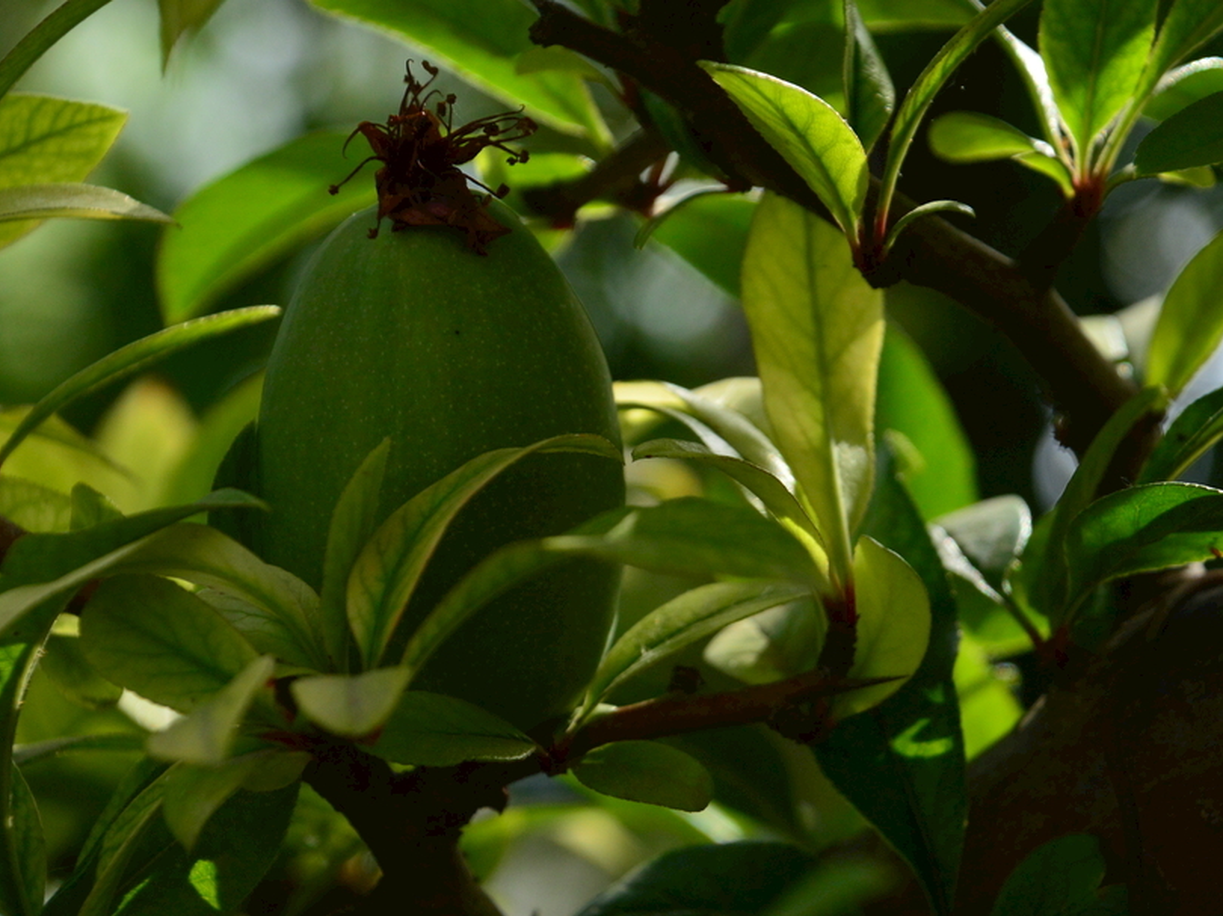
As the crow flies, the green leaf at [912, 722] to the green fruit at [441, 414] is 90 mm.
As the crow flies, the dried flower remnant at [437, 163] to the sunlit leaf at [814, 362] is 66 mm.
As the crow flies, the spot at [755, 0] to the spot at [334, 340] is 99 mm.
As the crow flies, the spot at [260, 838] to the spot at [169, 640] is 39 mm.
The green leaf at [912, 722] has a depth from the camera of 280 mm.
The depth of the sunlit leaf at [814, 362] is 272 mm.
